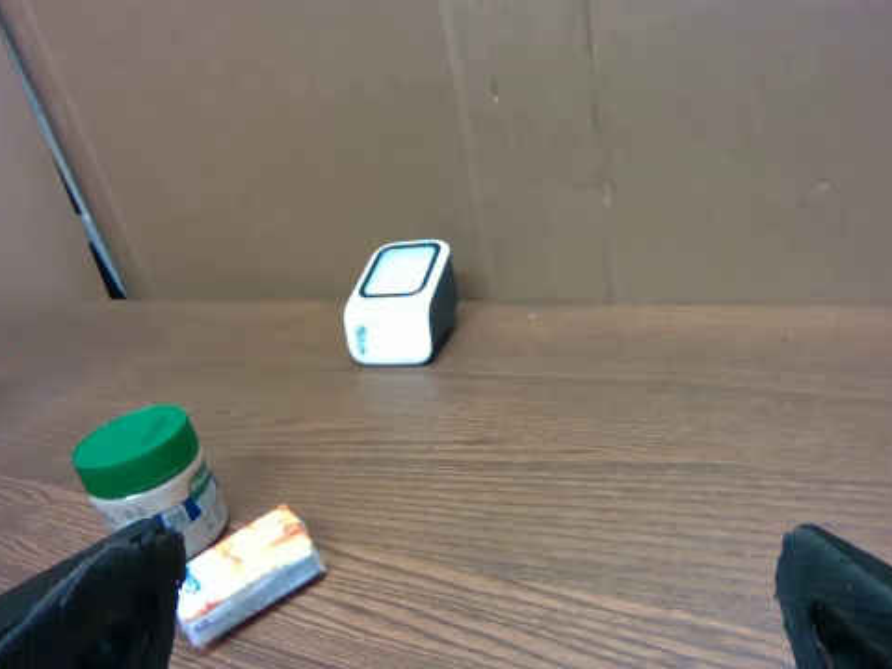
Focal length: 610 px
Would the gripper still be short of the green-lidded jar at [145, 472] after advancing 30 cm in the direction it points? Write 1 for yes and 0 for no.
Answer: 0
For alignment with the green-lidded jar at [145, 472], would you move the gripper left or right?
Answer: left
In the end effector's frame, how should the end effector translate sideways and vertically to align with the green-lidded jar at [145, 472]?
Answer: left: 20.0 cm / down: 14.4 cm
